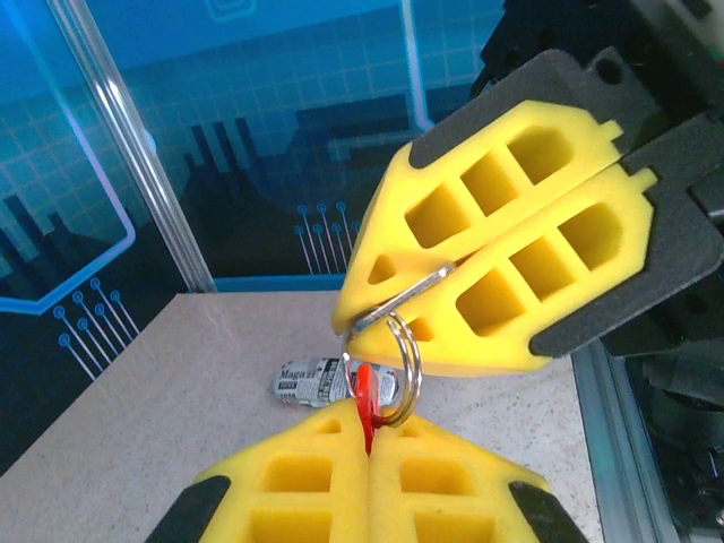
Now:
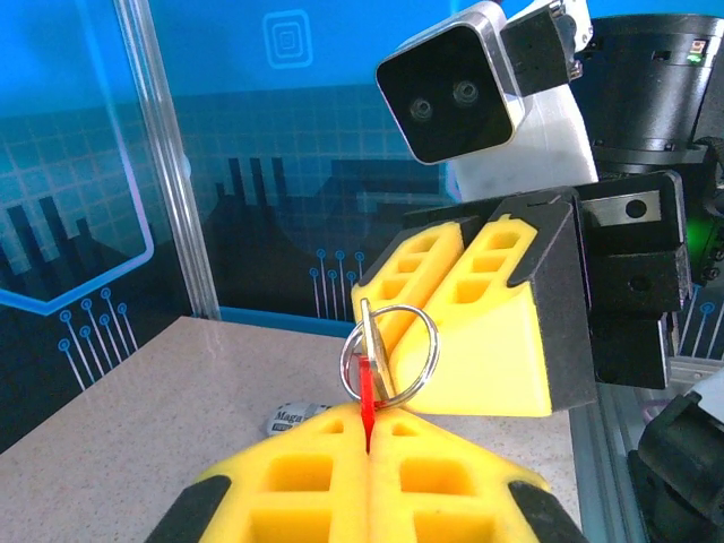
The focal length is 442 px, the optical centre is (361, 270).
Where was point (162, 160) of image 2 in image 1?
[123, 139]
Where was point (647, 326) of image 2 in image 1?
moved
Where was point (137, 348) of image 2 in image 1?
[139, 332]
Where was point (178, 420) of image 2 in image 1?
[188, 393]
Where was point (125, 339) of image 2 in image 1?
[124, 325]
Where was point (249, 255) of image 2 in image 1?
[232, 223]
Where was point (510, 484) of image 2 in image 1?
on the gripper
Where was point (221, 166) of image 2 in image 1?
[185, 137]
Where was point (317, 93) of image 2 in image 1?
[267, 42]
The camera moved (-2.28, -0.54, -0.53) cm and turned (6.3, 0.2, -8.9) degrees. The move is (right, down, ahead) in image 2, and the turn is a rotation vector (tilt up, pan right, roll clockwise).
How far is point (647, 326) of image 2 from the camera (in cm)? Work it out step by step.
Match in image 1: it moved, so can't triangulate
Depth by eye ≈ 13.7 cm
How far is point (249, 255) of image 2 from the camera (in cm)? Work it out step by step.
Match in image 1: (232, 223)
Lens distortion: small
Corrected for the turn = (232, 223) rotated by (-6.3, -0.2, 8.9) degrees = (236, 252)
Disparity in x = 236 - 249 = -13 px
Pixels from centre = 236 - 361 = -125 px
Depth = (focal length · move right - pixels from centre · move ahead) / disparity = (442 · (-2.28) - (-125) · (-0.53)) / (-13) = (-1007.76 - 66.25) / (-13) = -1074.01 / (-13) = 82.6 cm
